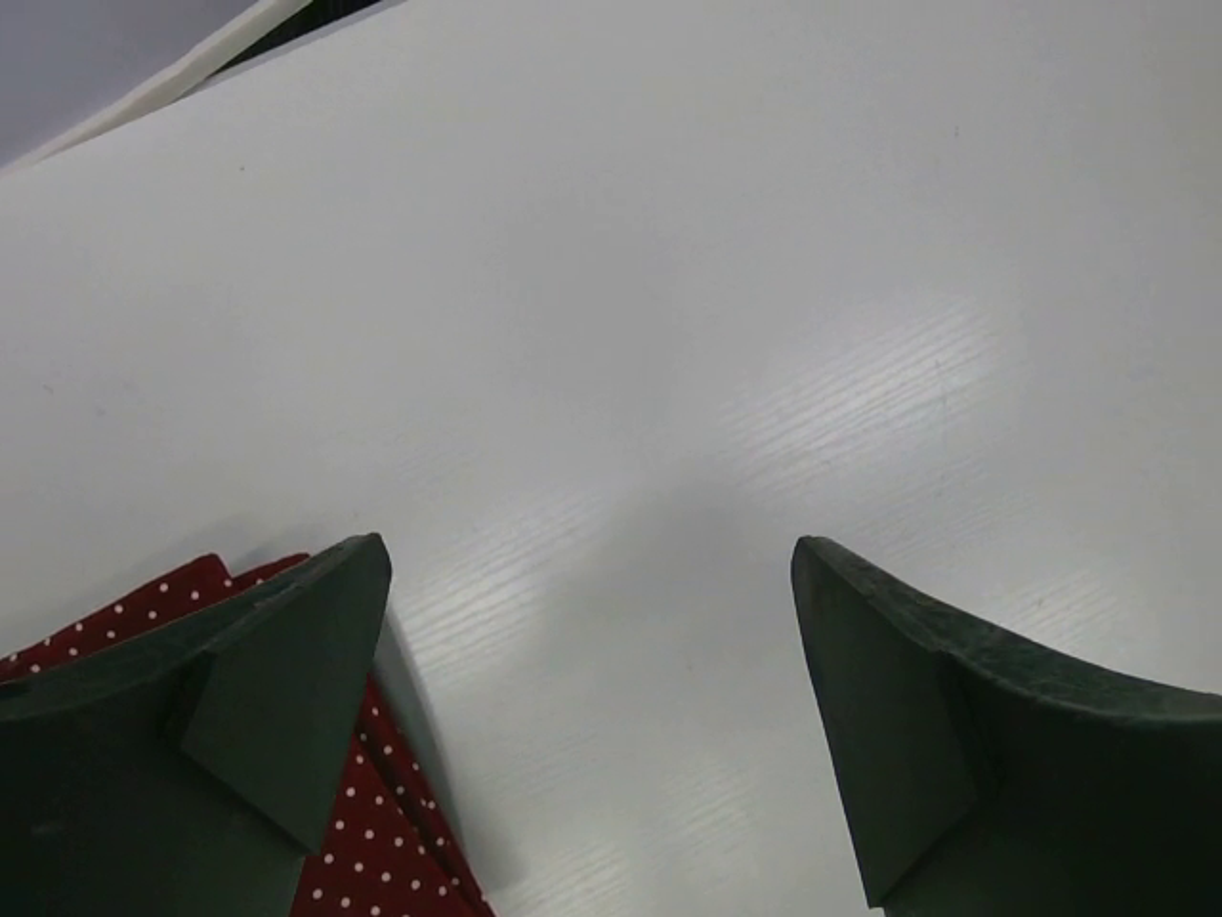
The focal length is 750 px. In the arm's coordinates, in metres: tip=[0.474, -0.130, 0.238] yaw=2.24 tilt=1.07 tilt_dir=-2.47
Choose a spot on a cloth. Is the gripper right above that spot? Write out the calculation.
Cloth: at (392, 860)
Spot straight below the gripper: (602, 563)
Gap right in the picture ≈ -0.084 m
Gap up in the picture ≈ -0.121 m
Picture right, in the arm's axes = (cos(yaw), sin(yaw)) = (cos(2.24), sin(2.24)) = (-0.620, 0.784)
Picture up, in the arm's axes = (-sin(yaw), cos(yaw)) = (-0.784, -0.620)
Move = gap right × picture right + gap up × picture up = -0.084 × (-0.620, 0.784) + (-0.121) × (-0.784, -0.620) = (0.147, 0.009) m
Target = tip + move = (0.474, -0.130) + (0.147, 0.009) = (0.621, -0.121) m
Length of the move = √(0.147² + 0.009²) = 0.147 m
Lined up (within 0.02 m)? 0.147 ≥ 0.02, so no
